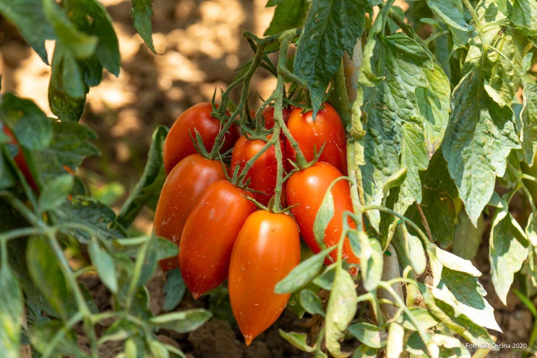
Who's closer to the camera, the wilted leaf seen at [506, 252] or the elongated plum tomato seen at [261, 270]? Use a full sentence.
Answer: Depth-wise, of the wilted leaf seen at [506, 252] and the elongated plum tomato seen at [261, 270], the nearer is the elongated plum tomato.
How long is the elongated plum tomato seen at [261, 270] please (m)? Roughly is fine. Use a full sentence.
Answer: Measured along its longest side, the elongated plum tomato seen at [261, 270] is about 0.08 meters.
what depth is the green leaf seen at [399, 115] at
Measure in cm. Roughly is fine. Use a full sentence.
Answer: The green leaf seen at [399, 115] is at a depth of 55 centimeters.
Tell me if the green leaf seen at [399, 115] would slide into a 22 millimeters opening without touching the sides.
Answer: no
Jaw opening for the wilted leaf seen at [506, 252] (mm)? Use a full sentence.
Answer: The span of the wilted leaf seen at [506, 252] from edge to edge is 28 millimeters.
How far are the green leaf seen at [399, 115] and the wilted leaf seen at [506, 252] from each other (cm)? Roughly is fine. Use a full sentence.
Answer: distance from the green leaf seen at [399, 115] to the wilted leaf seen at [506, 252] is roughly 15 centimeters
